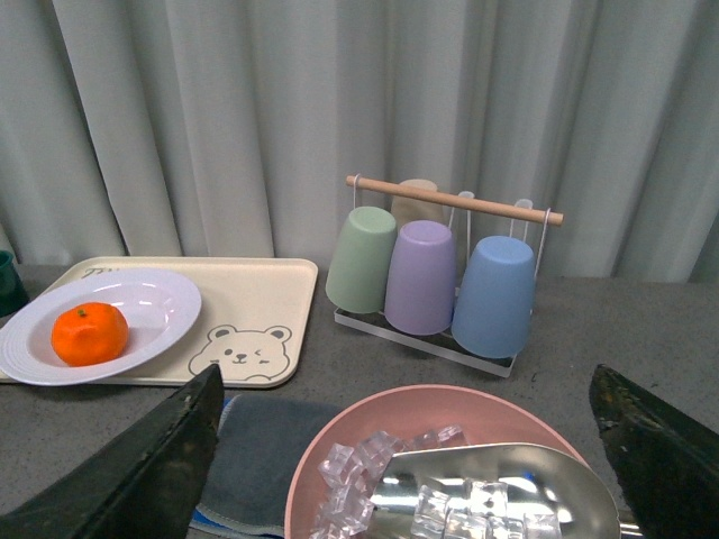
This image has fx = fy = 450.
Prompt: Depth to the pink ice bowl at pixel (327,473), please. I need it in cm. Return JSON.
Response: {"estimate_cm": 31.0}

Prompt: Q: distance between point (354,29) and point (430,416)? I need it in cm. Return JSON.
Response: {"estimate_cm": 44.1}

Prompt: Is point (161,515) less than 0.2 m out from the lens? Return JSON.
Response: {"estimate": true}

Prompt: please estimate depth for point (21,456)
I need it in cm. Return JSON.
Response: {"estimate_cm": 41.6}

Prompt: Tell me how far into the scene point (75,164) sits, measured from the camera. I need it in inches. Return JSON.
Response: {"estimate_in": 24.4}

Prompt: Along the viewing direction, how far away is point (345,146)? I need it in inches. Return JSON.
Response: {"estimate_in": 23.2}

